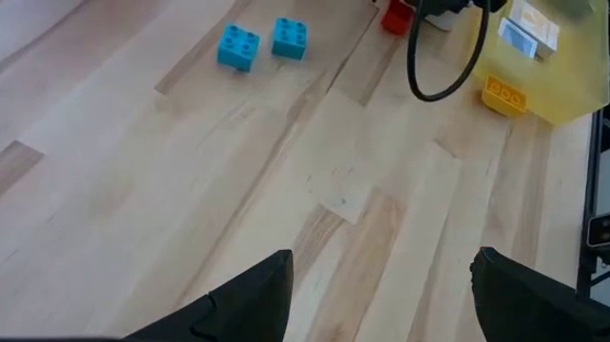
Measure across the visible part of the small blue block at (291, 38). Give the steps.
Real size ≈ 3.3 cm
Endpoints: (274, 35), (306, 41)
Size in pixels = √((306 - 274)² + (41 - 35)²) = 33 px
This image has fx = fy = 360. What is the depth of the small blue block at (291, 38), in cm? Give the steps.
Depth = focal length × real size / size in pixels = 360 × 3.3 / 33 = 36.0 cm
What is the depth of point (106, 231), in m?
0.265
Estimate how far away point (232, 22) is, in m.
0.368
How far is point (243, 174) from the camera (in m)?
0.318
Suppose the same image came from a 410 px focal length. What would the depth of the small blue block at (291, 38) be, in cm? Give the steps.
Depth = focal length × real size / size in pixels = 410 × 3.3 / 33 = 41.0 cm
